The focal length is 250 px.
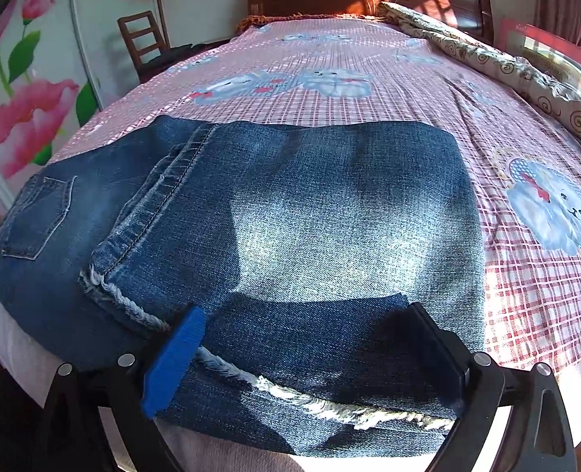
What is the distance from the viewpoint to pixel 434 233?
11.3 cm

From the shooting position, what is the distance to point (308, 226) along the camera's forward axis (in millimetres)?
125

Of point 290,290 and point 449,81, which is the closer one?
point 290,290

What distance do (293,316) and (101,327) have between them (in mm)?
109

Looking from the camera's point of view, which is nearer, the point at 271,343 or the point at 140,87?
the point at 271,343

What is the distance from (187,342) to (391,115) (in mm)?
268

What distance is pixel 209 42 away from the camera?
4.956ft

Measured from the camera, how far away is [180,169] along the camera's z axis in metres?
0.158

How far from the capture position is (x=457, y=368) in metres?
0.057

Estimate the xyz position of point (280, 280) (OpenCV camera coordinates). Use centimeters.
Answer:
(-0.5, 2.0, 11.3)

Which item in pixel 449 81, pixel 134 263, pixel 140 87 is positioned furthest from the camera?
pixel 140 87

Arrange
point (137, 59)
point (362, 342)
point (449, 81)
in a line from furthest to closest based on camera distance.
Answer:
point (137, 59) → point (449, 81) → point (362, 342)

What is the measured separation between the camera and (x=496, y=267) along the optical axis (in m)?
0.112

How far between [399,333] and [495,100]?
50.4 cm

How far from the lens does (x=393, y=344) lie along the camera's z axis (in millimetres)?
92

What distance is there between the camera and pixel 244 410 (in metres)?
0.082

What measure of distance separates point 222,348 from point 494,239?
168 millimetres

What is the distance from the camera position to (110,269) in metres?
0.117

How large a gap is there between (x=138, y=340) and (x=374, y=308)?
0.114 m

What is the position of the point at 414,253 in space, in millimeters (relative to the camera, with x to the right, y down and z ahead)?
(59, 8, 111)

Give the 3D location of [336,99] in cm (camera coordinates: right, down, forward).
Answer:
(5.3, -16.3, 26.8)

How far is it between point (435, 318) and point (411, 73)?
485 mm
